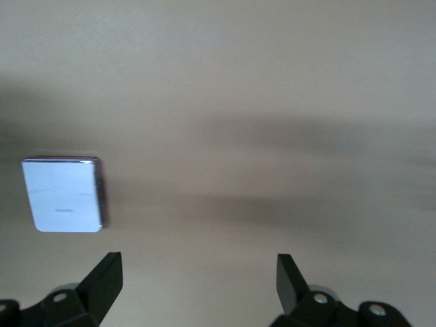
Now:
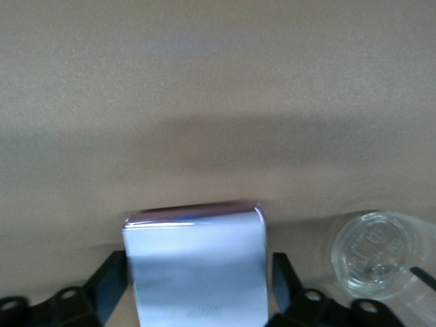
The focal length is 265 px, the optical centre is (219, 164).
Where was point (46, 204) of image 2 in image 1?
[384, 83]
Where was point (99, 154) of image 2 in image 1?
[426, 57]
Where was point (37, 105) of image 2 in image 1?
[404, 21]
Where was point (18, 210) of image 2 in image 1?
[367, 84]
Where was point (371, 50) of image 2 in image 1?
out of view
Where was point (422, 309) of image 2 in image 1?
out of view
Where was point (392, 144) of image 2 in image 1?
out of view
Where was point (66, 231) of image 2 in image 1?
[387, 102]
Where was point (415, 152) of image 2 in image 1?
out of view
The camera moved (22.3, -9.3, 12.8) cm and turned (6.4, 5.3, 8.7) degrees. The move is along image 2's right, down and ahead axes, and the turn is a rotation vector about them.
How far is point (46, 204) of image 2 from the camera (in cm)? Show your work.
Match in image 1: (384, 83)
Lens distortion: small
Corrected for the turn = (384, 83) rotated by (-6.4, -5.3, -8.7) degrees = (337, 97)
Shift in x = 337 − 46 = 291 px
Pixels from centre = 337 − 219 = 118 px
Depth = (focal length × move right − pixels from centre × move ahead) ÷ shift = (265 × 22.3 − 118 × 12.8) ÷ 291 = (5909.5 − 1510.4) ÷ 291 = 4399.1 ÷ 291 = 15.1 cm
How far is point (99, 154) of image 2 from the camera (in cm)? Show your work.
Match in image 1: (426, 57)
Lens distortion: small
Corrected for the turn = (426, 57) rotated by (-6.4, -5.3, -8.7) degrees = (368, 70)
Shift in x = 368 − 99 = 269 px
Pixels from centre = 368 − 219 = 149 px
Depth = (focal length × move right − pixels from centre × move ahead) ÷ shift = (265 × 22.3 − 149 × 12.8) ÷ 269 = (5909.5 − 1907.2) ÷ 269 = 4002.3 ÷ 269 = 14.9 cm
